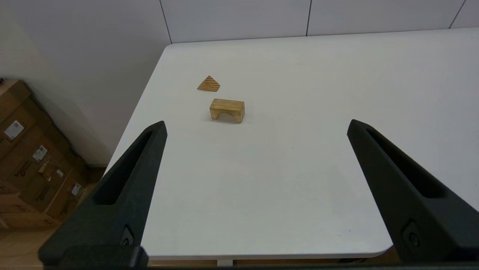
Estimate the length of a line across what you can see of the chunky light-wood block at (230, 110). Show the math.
Physical size ~ 6.5 cm
Edge pixels: (210, 108), (244, 112)
Apparent size = sqrt((244 - 210)**2 + (112 - 108)**2) = 34 px
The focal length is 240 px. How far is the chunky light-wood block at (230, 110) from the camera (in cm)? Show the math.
Depth = focal length * physical size / apparent size = 240 * 6.5 / 34 = 45.9 cm
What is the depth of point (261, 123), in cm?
46.0
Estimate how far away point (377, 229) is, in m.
0.31
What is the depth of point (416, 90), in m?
0.51
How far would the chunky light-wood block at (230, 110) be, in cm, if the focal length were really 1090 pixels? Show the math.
Depth = focal length * physical size / apparent size = 1090 * 6.5 / 34 = 208.4 cm
